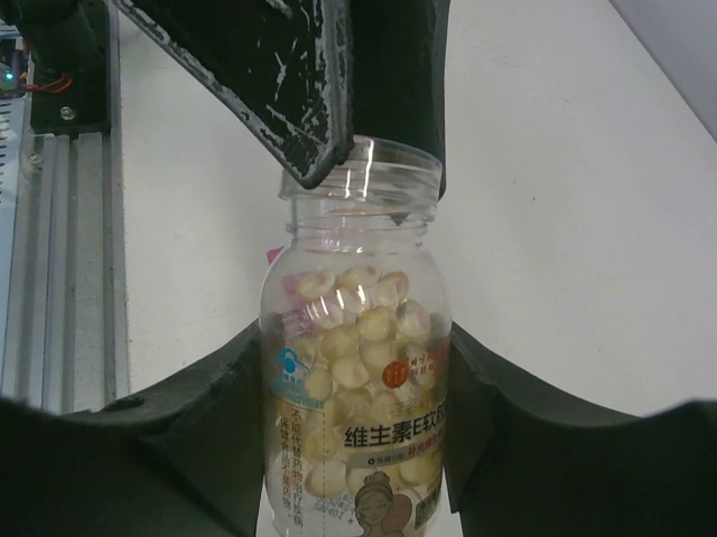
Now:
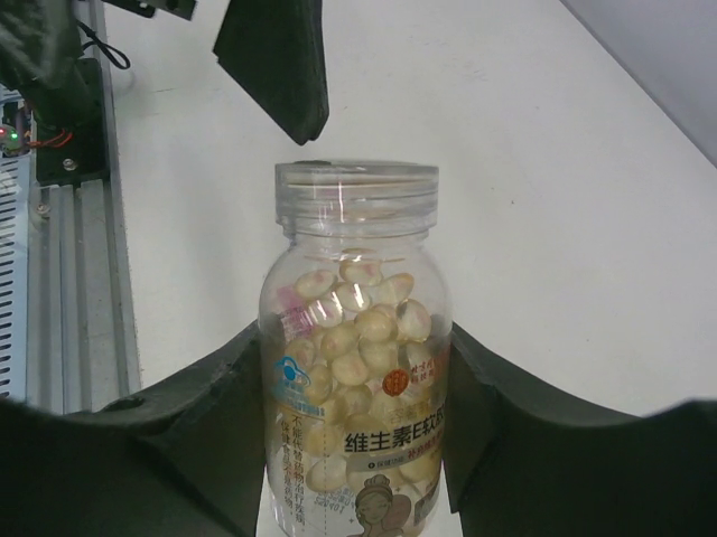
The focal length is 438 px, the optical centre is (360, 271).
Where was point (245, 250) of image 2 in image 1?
[249, 222]
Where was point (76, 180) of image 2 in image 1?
[74, 131]
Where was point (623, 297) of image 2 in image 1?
[638, 308]
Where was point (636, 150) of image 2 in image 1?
[665, 156]
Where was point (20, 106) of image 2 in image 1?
[18, 46]
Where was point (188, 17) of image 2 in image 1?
moved
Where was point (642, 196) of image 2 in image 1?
[667, 205]
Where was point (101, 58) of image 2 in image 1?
[109, 2]
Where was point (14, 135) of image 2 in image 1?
[8, 76]
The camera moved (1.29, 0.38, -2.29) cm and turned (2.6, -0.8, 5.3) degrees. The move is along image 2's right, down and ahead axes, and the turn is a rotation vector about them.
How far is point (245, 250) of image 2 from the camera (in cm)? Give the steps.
Match in image 1: (249, 222)
Lens distortion: small
With the camera's turn undone = (249, 222) rotated by (-2.6, 0.8, -5.3) degrees = (253, 252)
Disparity in x = 253 - 245 = 8 px, too small to triangulate
Estimated depth ~ 43.7 cm
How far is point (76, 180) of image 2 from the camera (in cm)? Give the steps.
Match in image 1: (74, 131)
Lens distortion: small
With the camera's turn undone = (74, 131) rotated by (-2.6, 0.8, -5.3) degrees = (75, 180)
Disparity in x = 75 - 76 = -1 px, too small to triangulate
Estimated depth ~ 46.5 cm
